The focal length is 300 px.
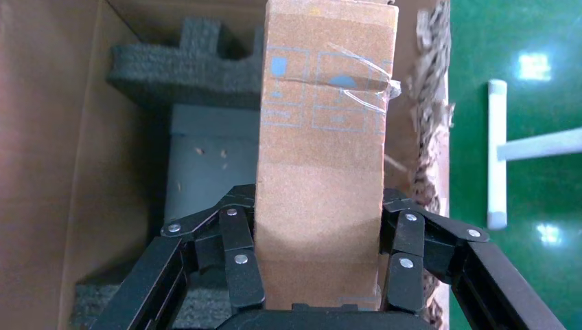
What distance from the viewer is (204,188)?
37.0 centimetres

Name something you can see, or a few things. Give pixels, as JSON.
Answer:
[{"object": "box", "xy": [323, 172]}]

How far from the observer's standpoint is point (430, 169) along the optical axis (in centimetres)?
21.3

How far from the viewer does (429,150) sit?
21.4 cm

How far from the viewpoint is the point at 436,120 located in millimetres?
211

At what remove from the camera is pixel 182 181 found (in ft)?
1.213
